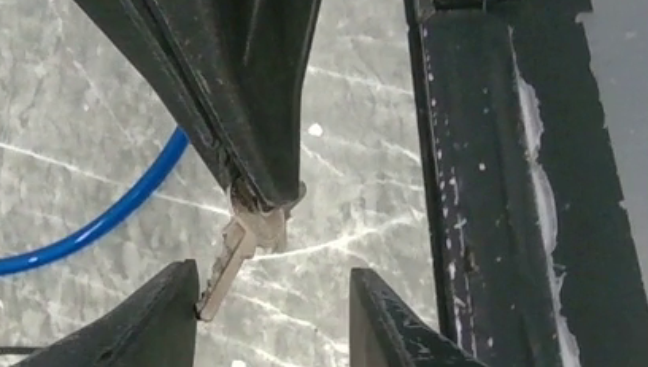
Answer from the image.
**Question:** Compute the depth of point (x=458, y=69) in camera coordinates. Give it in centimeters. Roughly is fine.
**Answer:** 50 centimeters

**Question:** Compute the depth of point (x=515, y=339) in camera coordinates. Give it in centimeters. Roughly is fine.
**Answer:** 43 centimeters

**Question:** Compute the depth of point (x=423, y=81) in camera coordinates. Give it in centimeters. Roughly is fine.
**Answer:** 51 centimeters

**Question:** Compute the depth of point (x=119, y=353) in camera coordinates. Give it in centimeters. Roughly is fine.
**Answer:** 9 centimeters

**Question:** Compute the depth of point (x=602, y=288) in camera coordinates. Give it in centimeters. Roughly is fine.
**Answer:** 43 centimeters

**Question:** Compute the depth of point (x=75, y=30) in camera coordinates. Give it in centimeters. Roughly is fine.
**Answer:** 56 centimeters

